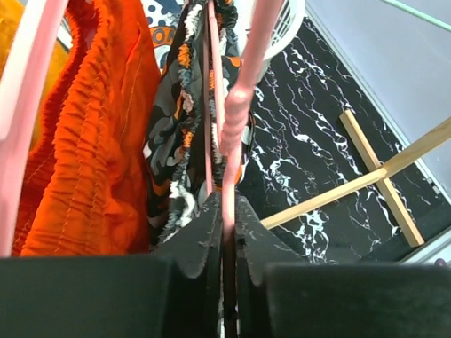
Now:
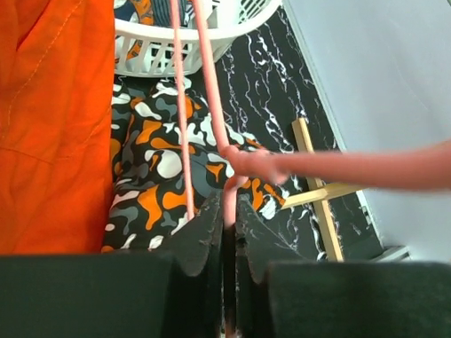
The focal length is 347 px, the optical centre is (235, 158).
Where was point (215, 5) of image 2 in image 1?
[248, 33]
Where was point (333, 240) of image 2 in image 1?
[404, 214]
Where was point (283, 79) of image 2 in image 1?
[323, 80]
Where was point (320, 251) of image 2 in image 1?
[394, 226]
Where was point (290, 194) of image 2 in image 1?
[351, 179]
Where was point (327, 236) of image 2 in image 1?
[397, 211]
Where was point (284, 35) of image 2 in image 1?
[315, 42]
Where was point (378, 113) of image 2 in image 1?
[420, 87]
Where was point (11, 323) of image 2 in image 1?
on the gripper
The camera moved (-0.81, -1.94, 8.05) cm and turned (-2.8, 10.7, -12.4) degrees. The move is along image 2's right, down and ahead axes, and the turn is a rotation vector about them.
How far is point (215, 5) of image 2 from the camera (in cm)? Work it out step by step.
In image 1: (248, 33)
Lens distortion: small
With the camera's turn undone = (248, 33) rotated by (2.8, -10.7, 12.4) degrees = (212, 12)
Shift in y = 12 - 5 = 7 px, too small to triangulate
Depth by eye ~ 61.4 cm
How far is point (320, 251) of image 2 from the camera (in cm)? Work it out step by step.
In image 1: (394, 226)
Lens distortion: small
With the camera's turn undone = (394, 226) rotated by (2.8, -10.7, 12.4) degrees = (305, 229)
Shift in y = 229 - 251 = -22 px
Pixels from centre = 229 - 158 = 71 px
Depth = (focal length * move down - pixels from centre * move ahead) / shift = (347 * (-1.94) - 71 * 8.05) / (-22) = (-673.18 - 571.55) / (-22) = -1244.73 / (-22) = 56.6 cm
